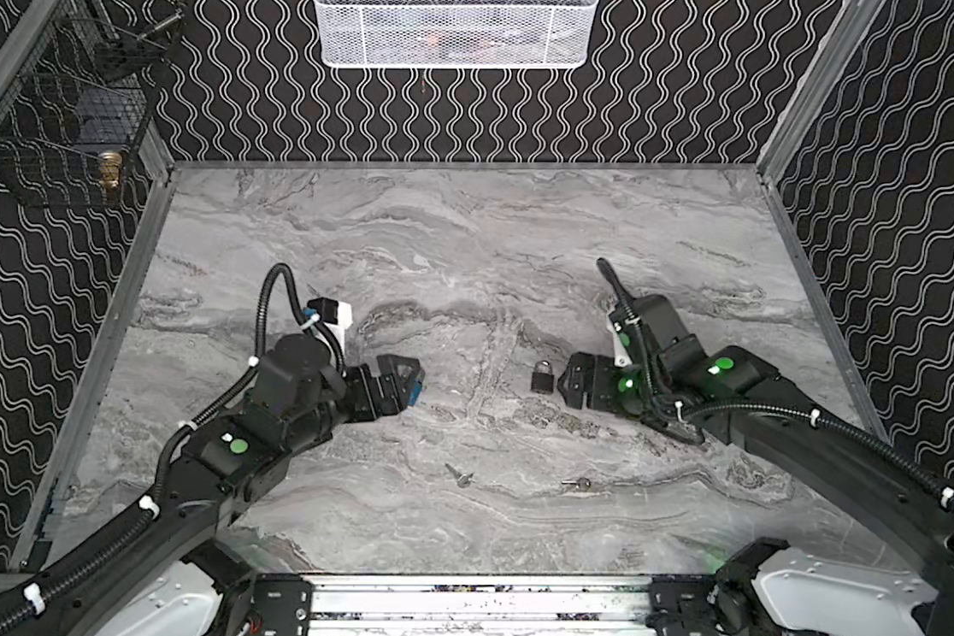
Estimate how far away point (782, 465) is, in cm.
62.6
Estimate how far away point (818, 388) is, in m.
0.946
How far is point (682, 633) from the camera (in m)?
0.744
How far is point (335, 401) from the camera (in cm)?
69.5
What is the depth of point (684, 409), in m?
0.596
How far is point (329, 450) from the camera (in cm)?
88.6
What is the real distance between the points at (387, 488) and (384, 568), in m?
0.096
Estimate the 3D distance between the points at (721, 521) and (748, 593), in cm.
18.3
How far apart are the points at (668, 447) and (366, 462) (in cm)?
41.9
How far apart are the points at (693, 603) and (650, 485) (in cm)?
14.0
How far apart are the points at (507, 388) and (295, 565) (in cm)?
36.8
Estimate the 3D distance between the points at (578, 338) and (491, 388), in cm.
16.5
